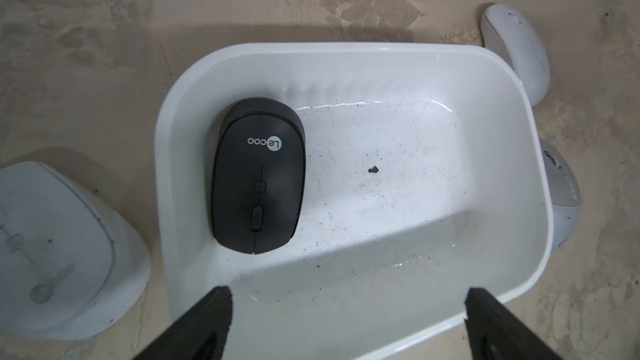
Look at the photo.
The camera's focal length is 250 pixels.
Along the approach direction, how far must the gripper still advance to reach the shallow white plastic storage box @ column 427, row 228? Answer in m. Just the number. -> 0.110
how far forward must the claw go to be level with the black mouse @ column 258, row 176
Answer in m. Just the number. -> 0.071
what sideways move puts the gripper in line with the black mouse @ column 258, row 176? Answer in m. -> left: 0.057
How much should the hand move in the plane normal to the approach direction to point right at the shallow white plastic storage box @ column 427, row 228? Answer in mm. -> right: 66, then down: 66
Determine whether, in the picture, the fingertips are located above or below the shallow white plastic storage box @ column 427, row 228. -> below
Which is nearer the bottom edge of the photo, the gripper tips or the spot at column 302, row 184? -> the gripper tips
